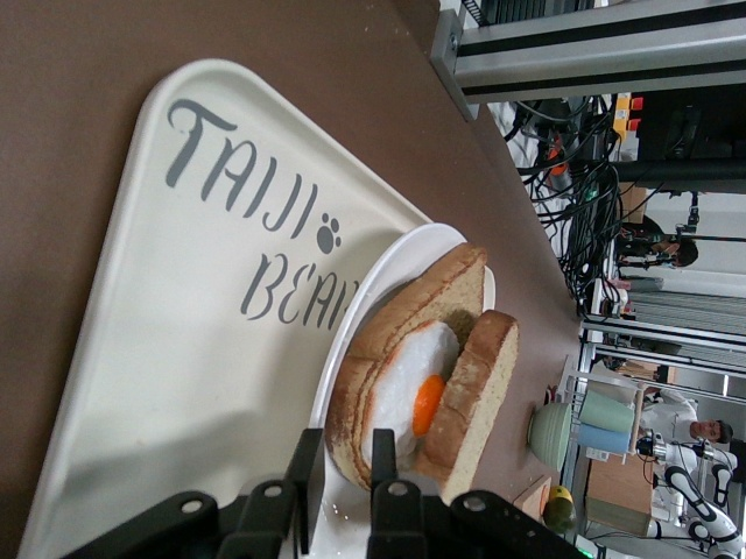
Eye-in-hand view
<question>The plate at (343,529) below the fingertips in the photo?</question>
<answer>yes</answer>
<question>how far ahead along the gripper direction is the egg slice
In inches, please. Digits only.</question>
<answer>3.1</answer>
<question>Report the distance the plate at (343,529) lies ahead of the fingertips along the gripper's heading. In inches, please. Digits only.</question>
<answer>2.7</answer>
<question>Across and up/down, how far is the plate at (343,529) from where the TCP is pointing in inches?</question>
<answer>0.3 to the left and 2.9 down</answer>
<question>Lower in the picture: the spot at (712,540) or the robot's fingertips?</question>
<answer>the spot at (712,540)</answer>
